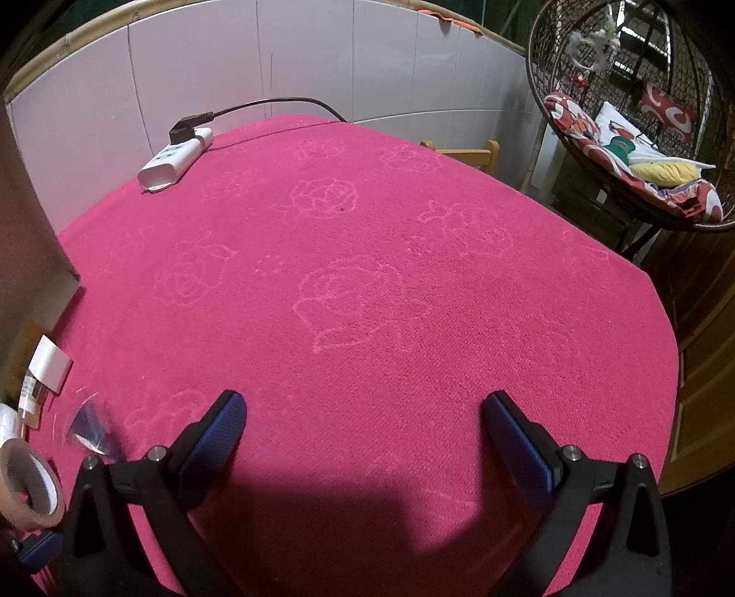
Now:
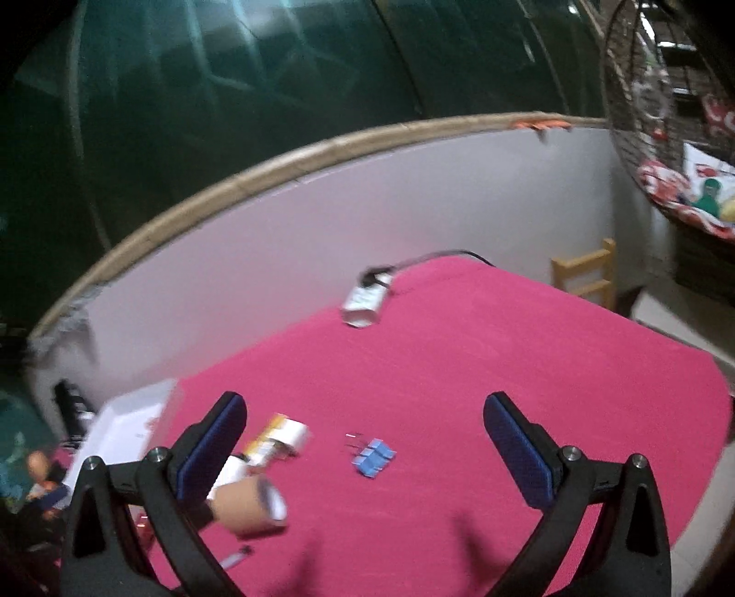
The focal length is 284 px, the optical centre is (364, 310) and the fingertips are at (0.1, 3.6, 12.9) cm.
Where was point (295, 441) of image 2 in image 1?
[43, 372]
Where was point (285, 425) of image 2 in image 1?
[37, 349]
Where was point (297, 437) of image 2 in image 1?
[45, 366]
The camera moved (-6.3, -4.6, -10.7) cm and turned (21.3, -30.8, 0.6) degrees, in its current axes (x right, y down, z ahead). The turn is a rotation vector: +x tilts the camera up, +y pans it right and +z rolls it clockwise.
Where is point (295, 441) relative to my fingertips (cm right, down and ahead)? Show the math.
Match in image 1: (43, 372)
Lens distortion: too large to triangulate
Depth by eye ~ 25.7 cm
Right of the camera ~ -6.9 cm
Down from the camera ~ 13.2 cm
From the fingertips = (right, down, depth) - fingertips = (-6.9, 13.2, 25.7) - (0.1, 3.6, 12.9) = (-7.0, 9.6, 12.8) cm
Between the fingers? no
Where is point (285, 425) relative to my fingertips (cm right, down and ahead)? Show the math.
Match in image 1: (37, 349)
Lens distortion: too large to triangulate
Depth by eye ~ 27.7 cm
Right of the camera ~ -8.5 cm
Down from the camera ~ 12.3 cm
From the fingertips = (right, down, depth) - fingertips = (-8.5, 12.3, 27.7) - (0.1, 3.6, 12.9) = (-8.6, 8.7, 14.8) cm
Between the fingers? no
